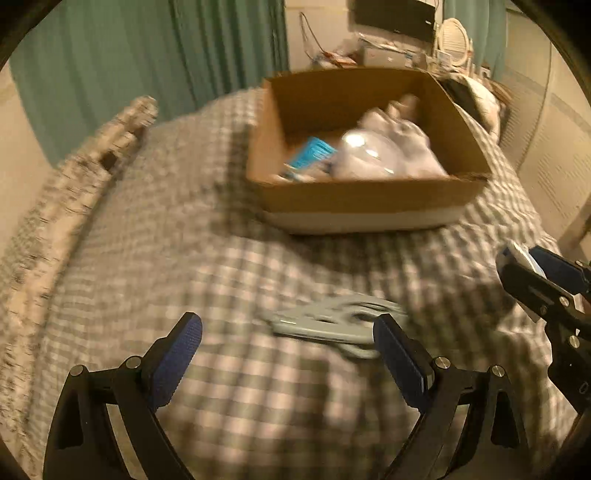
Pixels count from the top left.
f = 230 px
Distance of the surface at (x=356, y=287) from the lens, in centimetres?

22.4

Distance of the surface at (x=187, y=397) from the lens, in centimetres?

11.0

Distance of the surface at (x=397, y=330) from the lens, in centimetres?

8.8

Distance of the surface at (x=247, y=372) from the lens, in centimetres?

12.6

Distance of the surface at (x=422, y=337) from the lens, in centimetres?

16.4

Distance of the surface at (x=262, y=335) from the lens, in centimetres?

14.8

